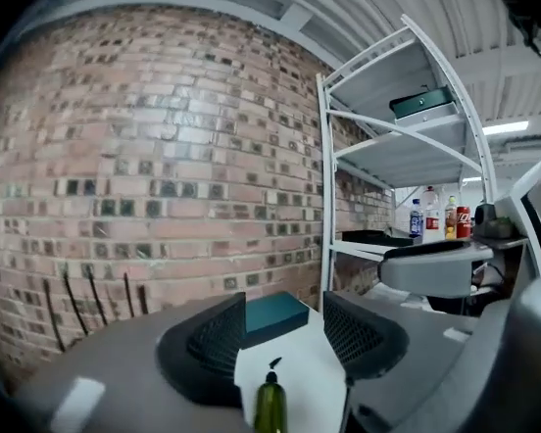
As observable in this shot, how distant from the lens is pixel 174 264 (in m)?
0.39

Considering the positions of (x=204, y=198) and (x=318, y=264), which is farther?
(x=318, y=264)

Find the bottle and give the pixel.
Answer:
[270, 414]

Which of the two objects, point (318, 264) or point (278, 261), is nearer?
point (278, 261)

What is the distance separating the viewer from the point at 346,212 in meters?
0.77

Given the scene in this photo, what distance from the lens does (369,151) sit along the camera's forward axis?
53.3 centimetres

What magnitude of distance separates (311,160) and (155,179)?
60.7cm

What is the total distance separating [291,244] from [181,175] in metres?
0.45

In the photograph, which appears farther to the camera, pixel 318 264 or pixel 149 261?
pixel 318 264

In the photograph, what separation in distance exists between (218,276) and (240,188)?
0.971 feet

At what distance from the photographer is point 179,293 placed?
384 mm

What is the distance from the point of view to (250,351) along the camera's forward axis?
0.32 meters

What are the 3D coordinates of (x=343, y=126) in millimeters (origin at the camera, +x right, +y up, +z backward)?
(456, 586, -807)

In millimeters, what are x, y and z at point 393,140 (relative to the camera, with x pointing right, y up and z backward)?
(440, 287, -404)

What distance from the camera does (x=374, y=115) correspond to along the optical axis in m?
0.75

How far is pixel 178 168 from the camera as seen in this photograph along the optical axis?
0.40 metres

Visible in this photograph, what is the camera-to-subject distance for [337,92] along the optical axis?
0.66 metres

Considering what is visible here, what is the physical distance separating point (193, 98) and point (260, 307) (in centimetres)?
74.6
